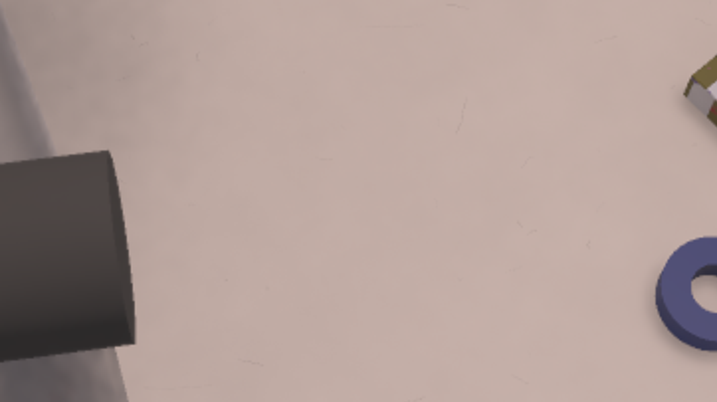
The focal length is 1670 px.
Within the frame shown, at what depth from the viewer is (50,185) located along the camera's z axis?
43.1 centimetres

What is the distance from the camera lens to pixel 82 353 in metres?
0.461

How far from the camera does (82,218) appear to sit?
425mm

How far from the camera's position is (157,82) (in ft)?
3.553
